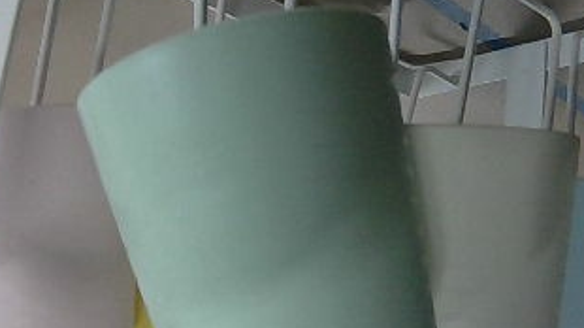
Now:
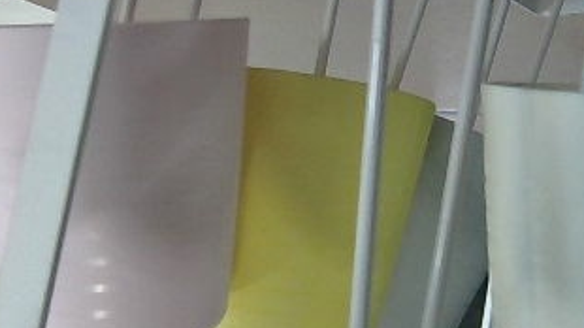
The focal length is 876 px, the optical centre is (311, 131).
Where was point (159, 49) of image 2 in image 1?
[55, 127]
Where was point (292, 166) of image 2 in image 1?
hidden
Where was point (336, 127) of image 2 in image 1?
hidden
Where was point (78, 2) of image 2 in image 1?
out of view
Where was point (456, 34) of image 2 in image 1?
hidden
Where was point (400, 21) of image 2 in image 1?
hidden
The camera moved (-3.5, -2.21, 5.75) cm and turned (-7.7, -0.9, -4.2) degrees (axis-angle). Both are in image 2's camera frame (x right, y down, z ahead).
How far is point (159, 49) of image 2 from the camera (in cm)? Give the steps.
Match in image 1: (55, 127)
Lens distortion: small
Corrected for the turn = (55, 127) rotated by (7.7, 0.9, 4.2) degrees = (72, -10)
Disparity in x = 72 - 159 = -87 px
Pixels from centre = 72 - 311 = -239 px
Depth = (focal length · move right - pixels from centre · move ahead) / disparity = (876 · (-3.5) - (-239) · 5.75) / (-87) = (-3066 - (-1374.25)) / (-87) = -1691.75 / (-87) = 19.4 cm
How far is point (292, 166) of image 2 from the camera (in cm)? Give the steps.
Match in image 1: hidden, so can't triangulate
Estimated depth ≈ 24.1 cm
